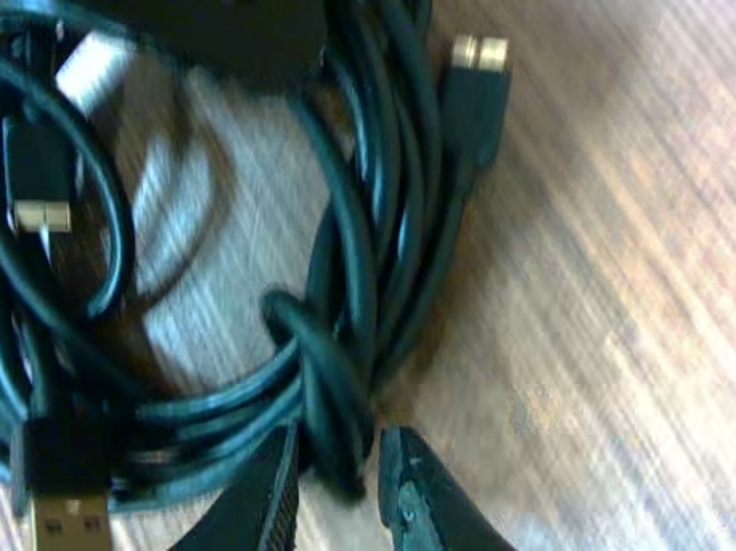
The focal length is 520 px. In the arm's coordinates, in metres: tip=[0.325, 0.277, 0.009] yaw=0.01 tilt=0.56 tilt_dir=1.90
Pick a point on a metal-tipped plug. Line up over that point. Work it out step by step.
Metal-tipped plug: pixel (479, 53)
Spot straight below the gripper: (353, 441)
Gap right in the picture: about 0.026 m
Gap up in the picture: about 0.082 m
Picture right, in the arm's axes = (cos(yaw), sin(yaw)) = (cos(0.01), sin(0.01)) = (1.000, 0.010)
Picture up, in the arm's axes = (-sin(yaw), cos(yaw)) = (-0.010, 1.000)
Move = gap right * picture right + gap up * picture up = 0.026 * (1.000, 0.010) + 0.082 * (-0.010, 1.000) = (0.025, 0.082) m
Target = tip + move = (0.325, 0.277) + (0.025, 0.082) = (0.350, 0.359) m
Distance to move = sqrt(0.025^2 + 0.082^2) = 0.086 m
Lined up before moving (within 0.02 m)? 0.086 >= 0.02, so no
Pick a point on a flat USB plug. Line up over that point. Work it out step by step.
Flat USB plug: pixel (65, 511)
Spot straight below the gripper: (353, 441)
Gap right in the picture: about -0.058 m
Gap up in the picture: about -0.015 m
Picture right, in the arm's axes = (cos(yaw), sin(yaw)) = (cos(0.01), sin(0.01)) = (1.000, 0.010)
Picture up, in the arm's axes = (-sin(yaw), cos(yaw)) = (-0.010, 1.000)
Move = gap right * picture right + gap up * picture up = -0.058 * (1.000, 0.010) + (-0.015) * (-0.010, 1.000) = (-0.058, -0.016) m
Target = tip + move = (0.325, 0.277) + (-0.058, -0.016) = (0.267, 0.261) m
Distance to move = sqrt((-0.058)^2 + (-0.016)^2) = 0.060 m
Lined up before moving (within 0.02 m)? 0.060 >= 0.02, so no
